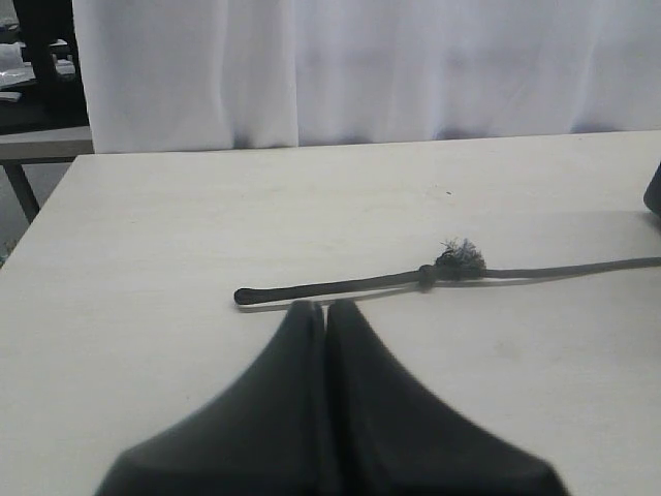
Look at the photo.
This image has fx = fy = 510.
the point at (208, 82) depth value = 0.639 m
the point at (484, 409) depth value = 0.339 m
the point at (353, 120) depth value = 0.700 m
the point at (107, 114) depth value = 0.652 m
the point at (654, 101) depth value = 0.748 m
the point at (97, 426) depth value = 0.331 m
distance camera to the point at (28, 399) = 0.348 m
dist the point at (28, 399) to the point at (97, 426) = 0.059 m
